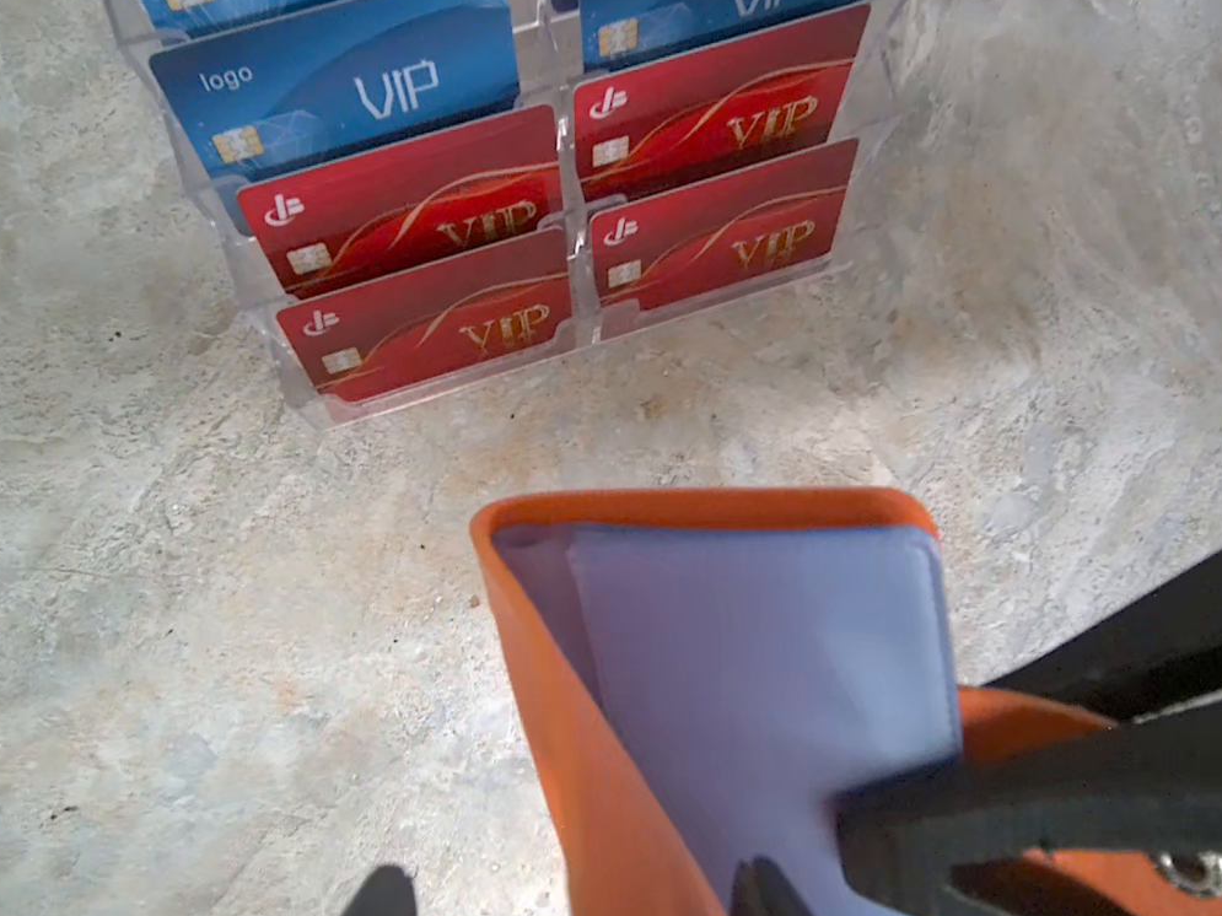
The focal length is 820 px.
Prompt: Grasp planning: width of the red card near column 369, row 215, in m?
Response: Around 0.036 m across.

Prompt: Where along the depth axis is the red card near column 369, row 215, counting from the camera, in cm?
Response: 22.9 cm, roughly.

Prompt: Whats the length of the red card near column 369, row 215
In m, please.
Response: It's about 0.085 m long.

